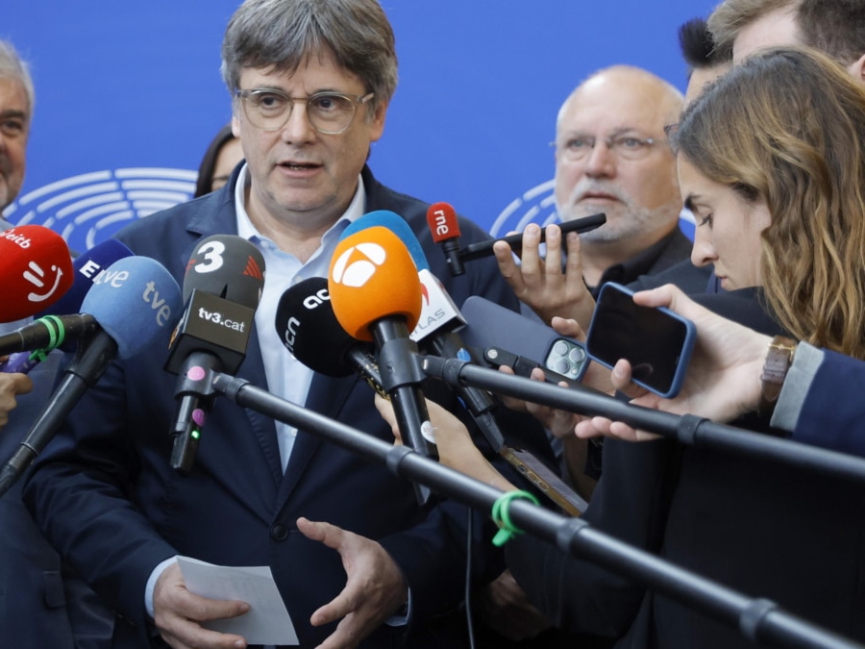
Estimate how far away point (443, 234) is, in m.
2.716
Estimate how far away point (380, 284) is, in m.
2.256
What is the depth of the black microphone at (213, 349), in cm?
232.1
